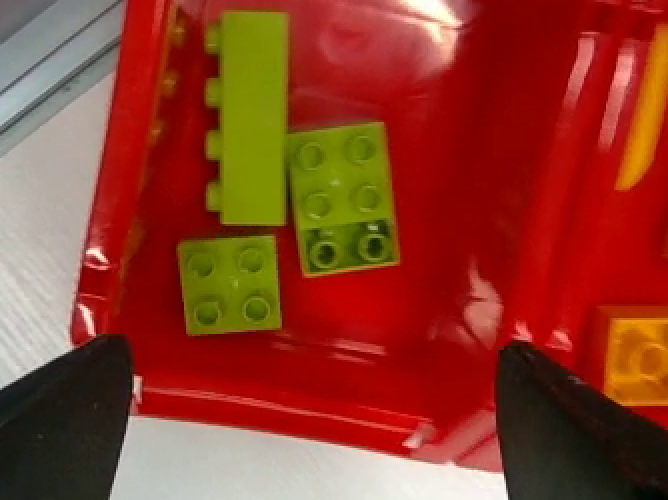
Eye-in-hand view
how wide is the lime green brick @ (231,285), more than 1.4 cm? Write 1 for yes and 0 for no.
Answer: 1
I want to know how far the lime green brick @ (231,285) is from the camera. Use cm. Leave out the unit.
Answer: 25
